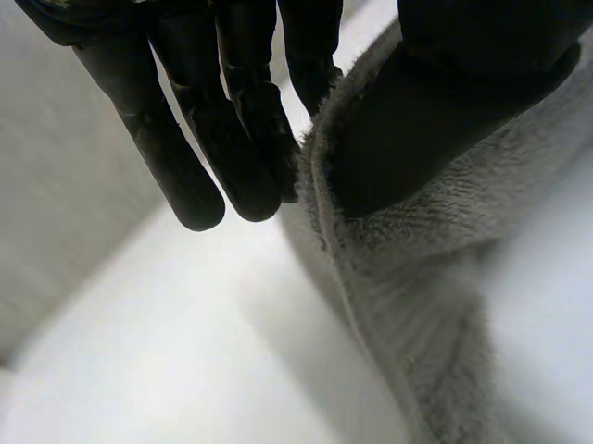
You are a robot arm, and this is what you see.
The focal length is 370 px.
> Roughly how much farther back than the surface at 273,240 is the surface at 122,235 in centimeters?
27.2 centimeters
> Roughly how much farther back than the surface at 252,414 is the surface at 88,198 in centimeters?
34.5 centimeters
> Roughly how much farther back than the surface at 75,397 is the surface at 70,282 in centimeters?
22.1 centimeters
> How far from the camera would you say the surface at 297,426 is in centimeters?
21.7 centimeters
> Next, the distance between the surface at 122,235 and the surface at 88,198. [centimeters]
8.2 centimeters
> Straight-line distance, the surface at 297,426 to the surface at 252,414 in centimeters?
3.7 centimeters
> What's the 3D distance the surface at 70,282 to the surface at 273,240 in centimeters?
44.3 centimeters
